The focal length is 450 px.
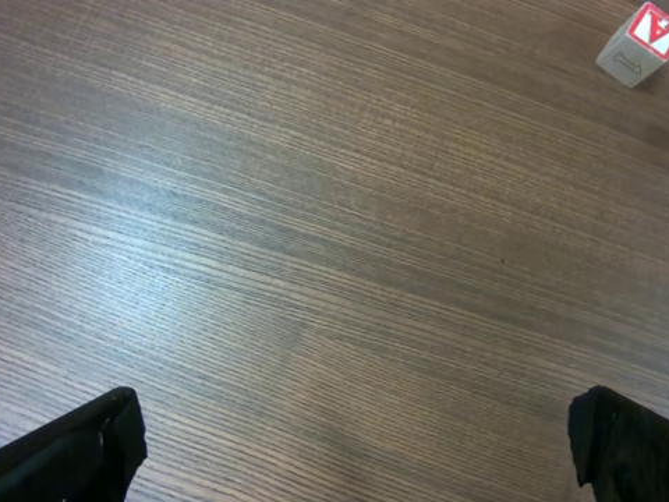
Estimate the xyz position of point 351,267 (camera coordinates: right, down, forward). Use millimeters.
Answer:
(10, 9, 245)

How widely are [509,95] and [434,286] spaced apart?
13.0 centimetres

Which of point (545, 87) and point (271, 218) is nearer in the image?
point (271, 218)

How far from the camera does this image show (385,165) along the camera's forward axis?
0.847 ft

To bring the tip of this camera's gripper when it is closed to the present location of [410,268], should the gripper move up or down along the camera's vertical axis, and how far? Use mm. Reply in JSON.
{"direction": "up", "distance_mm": 24}

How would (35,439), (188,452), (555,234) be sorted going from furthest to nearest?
(555,234) > (188,452) > (35,439)

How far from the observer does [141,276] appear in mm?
239

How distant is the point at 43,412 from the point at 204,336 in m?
0.080

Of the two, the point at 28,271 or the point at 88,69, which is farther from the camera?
the point at 88,69

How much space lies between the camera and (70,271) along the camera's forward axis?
238 millimetres

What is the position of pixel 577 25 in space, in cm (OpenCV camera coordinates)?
(16.0, -14.8, 28.5)

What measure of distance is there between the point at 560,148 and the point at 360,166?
125mm

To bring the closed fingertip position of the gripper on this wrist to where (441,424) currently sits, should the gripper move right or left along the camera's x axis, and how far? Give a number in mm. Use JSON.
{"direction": "right", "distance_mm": 50}

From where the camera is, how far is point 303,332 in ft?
0.778

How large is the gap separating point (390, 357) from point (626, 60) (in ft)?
0.758

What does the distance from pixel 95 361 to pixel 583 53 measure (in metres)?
0.337

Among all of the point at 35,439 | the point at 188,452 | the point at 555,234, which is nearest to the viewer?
the point at 35,439

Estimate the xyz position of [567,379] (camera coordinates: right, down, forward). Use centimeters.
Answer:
(12.8, 7.1, 23.9)

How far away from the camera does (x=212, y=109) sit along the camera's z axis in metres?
0.260

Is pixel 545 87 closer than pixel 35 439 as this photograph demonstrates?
No

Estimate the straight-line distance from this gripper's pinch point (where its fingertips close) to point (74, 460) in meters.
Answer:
0.052

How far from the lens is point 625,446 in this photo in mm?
76

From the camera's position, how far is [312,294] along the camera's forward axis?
241 millimetres

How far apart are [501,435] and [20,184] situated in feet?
0.930

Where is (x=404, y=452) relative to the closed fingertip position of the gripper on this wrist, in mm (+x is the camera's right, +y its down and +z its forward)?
(30, 69, 133)

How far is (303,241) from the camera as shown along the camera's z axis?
0.247 meters

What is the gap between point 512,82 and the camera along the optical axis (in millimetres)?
274
